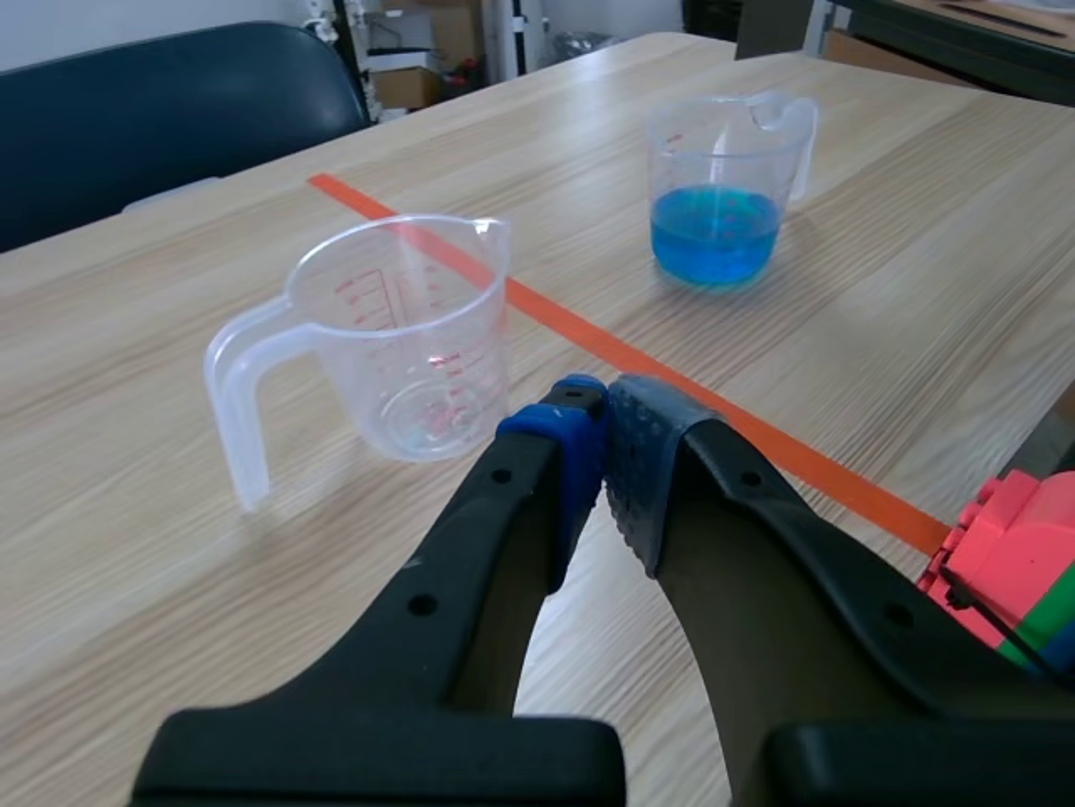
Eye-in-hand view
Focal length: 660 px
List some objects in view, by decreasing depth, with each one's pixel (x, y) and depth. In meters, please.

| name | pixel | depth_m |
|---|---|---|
| cardboard box | [417, 88] | 2.187 |
| cardboard box | [842, 47] | 0.994 |
| dark blue chair | [84, 138] | 0.635 |
| clear plastic measuring cup | [724, 172] | 0.353 |
| clear plastic measuring cup | [403, 316] | 0.323 |
| orange tape strip | [867, 500] | 0.280 |

